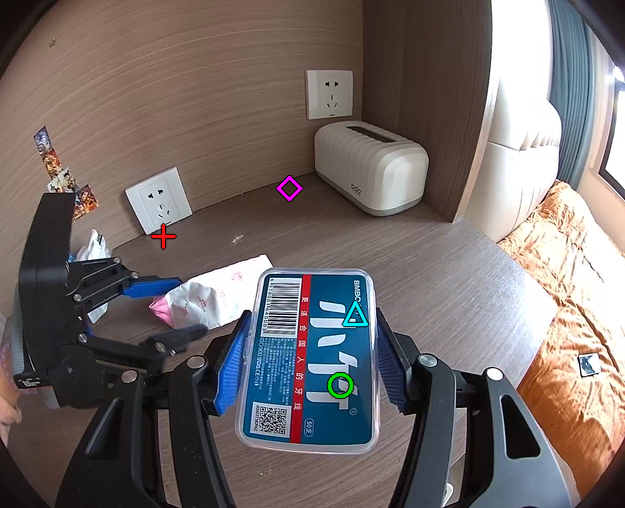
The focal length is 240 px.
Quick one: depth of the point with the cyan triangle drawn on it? Roughly 98 mm.
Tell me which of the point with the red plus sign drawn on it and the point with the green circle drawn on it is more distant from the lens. The point with the red plus sign drawn on it is the farther one.
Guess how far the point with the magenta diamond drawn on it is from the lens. Its depth is about 379 mm.
